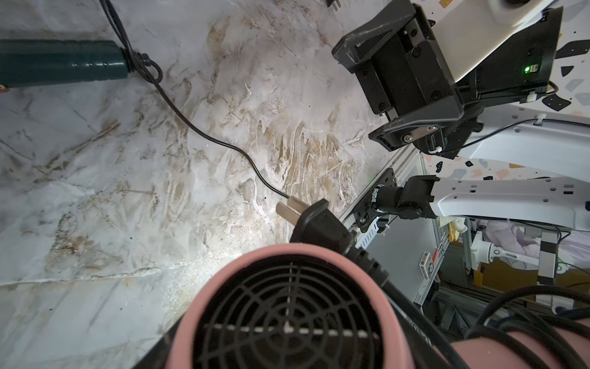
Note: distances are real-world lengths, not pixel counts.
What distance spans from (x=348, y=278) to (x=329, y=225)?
30 mm

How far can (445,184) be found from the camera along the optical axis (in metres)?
0.425

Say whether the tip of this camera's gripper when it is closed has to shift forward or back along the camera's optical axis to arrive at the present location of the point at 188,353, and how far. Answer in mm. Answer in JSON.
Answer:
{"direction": "back", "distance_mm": 42}

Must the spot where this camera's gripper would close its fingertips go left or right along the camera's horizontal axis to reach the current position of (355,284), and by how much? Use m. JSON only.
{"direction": "right", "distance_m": 0.022}

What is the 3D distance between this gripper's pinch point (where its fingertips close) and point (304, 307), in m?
0.029

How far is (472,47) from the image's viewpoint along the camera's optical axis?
0.549 feet

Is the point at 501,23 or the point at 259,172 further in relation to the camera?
the point at 259,172

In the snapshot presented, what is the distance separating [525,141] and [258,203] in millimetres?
372

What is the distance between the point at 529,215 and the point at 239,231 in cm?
47.0

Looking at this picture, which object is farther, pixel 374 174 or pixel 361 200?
pixel 374 174

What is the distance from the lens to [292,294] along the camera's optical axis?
72 millimetres

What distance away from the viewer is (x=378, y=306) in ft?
0.209

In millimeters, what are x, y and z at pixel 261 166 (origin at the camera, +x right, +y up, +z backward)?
(-51, 40, -354)

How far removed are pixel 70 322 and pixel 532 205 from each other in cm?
63.7

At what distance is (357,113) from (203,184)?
39.2cm

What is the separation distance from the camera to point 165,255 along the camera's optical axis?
0.902 feet

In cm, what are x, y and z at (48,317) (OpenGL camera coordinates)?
(-25.3, -12.1, -21.4)

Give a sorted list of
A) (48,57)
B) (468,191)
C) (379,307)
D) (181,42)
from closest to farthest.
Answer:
(379,307), (48,57), (181,42), (468,191)

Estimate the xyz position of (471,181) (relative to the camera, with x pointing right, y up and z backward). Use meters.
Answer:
(0.346, 0.018, -0.396)

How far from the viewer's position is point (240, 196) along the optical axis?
1.097 feet

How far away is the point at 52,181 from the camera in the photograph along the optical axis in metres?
0.211

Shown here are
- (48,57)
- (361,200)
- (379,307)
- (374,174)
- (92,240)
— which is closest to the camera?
(379,307)

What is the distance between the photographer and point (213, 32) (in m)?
0.296

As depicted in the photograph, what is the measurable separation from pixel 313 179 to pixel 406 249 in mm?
490

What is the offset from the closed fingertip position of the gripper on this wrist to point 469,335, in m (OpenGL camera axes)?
(0.096, -0.022, -0.016)

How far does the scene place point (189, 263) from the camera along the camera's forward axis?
0.294 meters

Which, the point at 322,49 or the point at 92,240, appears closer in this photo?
the point at 92,240
